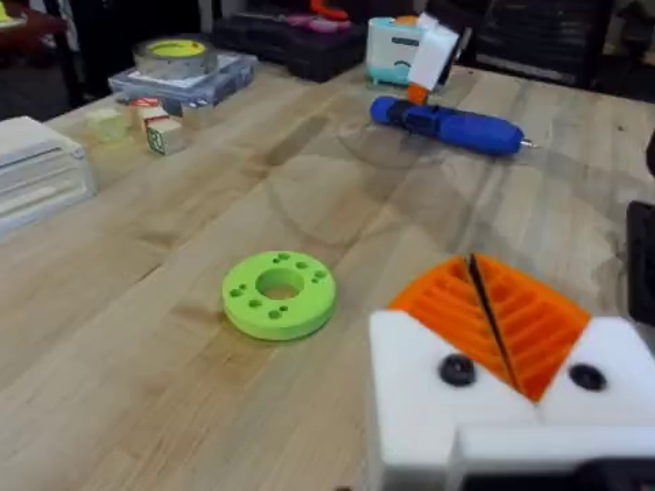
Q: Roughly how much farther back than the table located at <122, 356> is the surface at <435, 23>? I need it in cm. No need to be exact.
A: 19
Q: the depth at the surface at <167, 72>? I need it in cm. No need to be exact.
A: 69
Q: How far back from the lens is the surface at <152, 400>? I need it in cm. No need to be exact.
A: 33
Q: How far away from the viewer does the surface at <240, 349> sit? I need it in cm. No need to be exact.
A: 36
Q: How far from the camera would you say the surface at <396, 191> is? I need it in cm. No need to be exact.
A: 55
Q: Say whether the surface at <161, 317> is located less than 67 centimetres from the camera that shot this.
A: yes
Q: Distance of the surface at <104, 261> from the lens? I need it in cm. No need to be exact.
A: 44
